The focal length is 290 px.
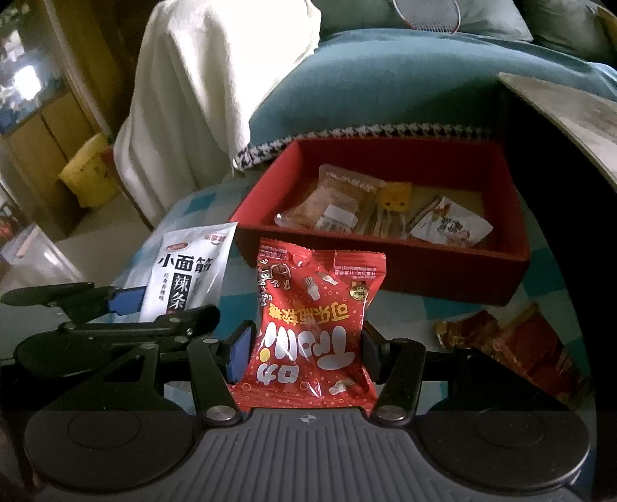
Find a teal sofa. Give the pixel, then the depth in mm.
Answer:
(405, 77), 305 mm

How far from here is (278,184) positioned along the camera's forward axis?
35.3cm

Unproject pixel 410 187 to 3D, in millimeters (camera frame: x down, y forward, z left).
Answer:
(-97, 349, -133)

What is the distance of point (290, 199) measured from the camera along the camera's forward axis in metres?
0.384

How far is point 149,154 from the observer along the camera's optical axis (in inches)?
17.46

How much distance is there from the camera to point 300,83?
0.344 metres

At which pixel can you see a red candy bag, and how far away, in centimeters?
[314,328], 13.3 centimeters

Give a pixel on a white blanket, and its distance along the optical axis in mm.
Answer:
(212,85), 325 mm

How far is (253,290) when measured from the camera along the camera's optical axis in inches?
12.01

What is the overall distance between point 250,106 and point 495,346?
39.0 cm

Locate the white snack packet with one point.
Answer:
[191,270]

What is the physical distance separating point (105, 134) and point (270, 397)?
5.845 feet

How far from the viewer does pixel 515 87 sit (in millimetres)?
224

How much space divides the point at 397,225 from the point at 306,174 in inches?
6.60

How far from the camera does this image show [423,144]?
0.312m

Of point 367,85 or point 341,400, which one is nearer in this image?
point 341,400

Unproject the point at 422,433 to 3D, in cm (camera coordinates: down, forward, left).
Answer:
(3.5, 4.8, -2.3)

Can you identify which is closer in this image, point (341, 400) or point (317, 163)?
point (341, 400)

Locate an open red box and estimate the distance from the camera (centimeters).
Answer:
(444,270), 21.8 centimeters

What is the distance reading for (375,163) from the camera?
14.06 inches

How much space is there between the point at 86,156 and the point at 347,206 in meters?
1.511

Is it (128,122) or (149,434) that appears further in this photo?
(128,122)
